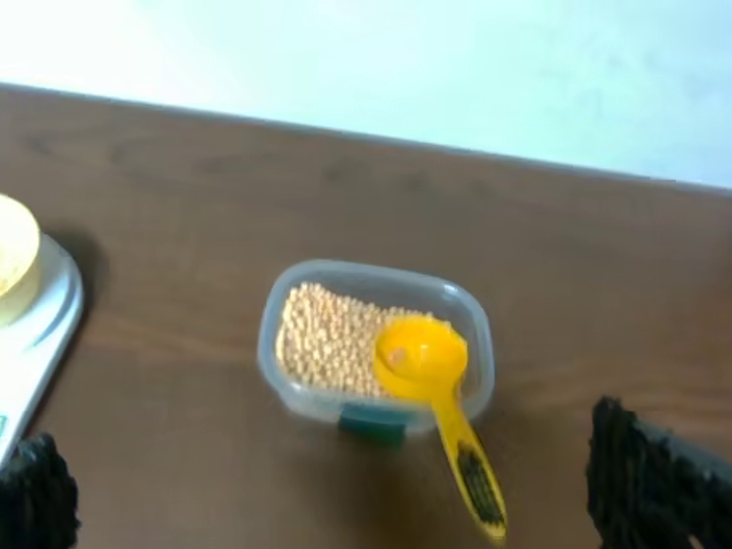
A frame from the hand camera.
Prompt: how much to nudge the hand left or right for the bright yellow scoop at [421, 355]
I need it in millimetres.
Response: 75mm to the right

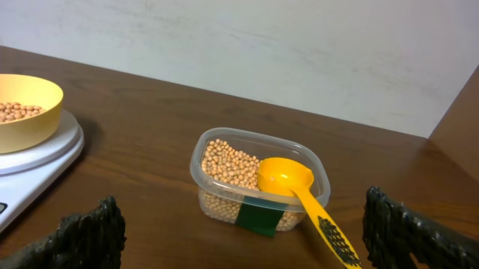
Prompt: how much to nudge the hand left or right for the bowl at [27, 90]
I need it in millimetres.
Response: 269mm to the left

